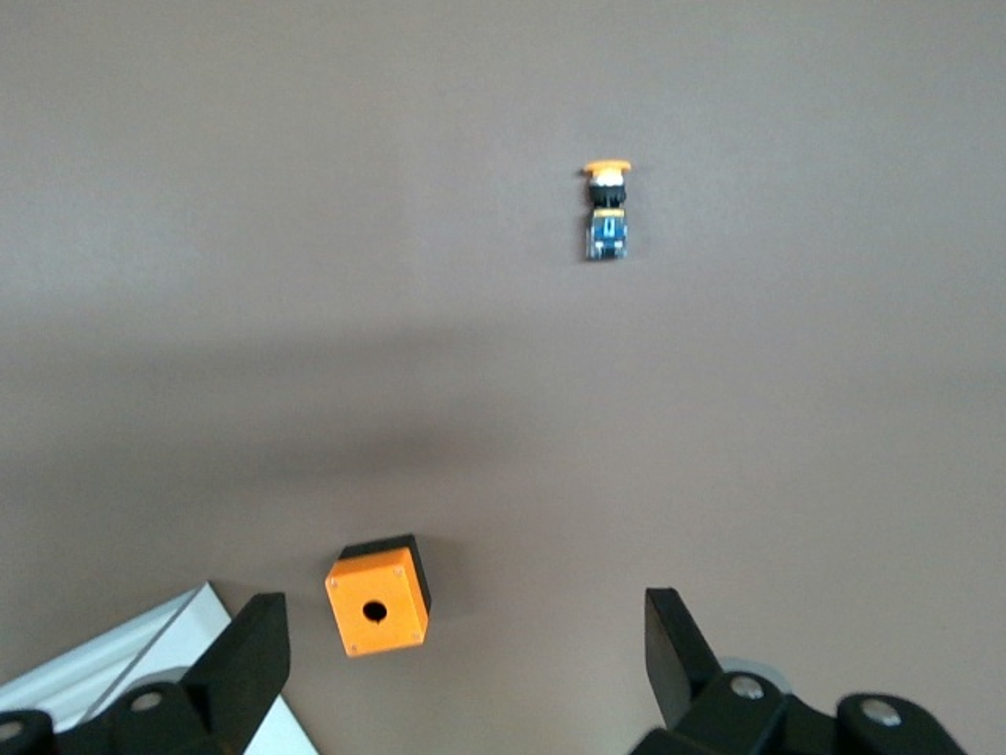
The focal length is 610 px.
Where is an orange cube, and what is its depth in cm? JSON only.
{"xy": [378, 596], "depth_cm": 52.9}
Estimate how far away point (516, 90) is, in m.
0.503
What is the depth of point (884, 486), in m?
0.569
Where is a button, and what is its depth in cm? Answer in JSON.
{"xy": [607, 214], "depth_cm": 49.5}
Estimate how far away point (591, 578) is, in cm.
59.1
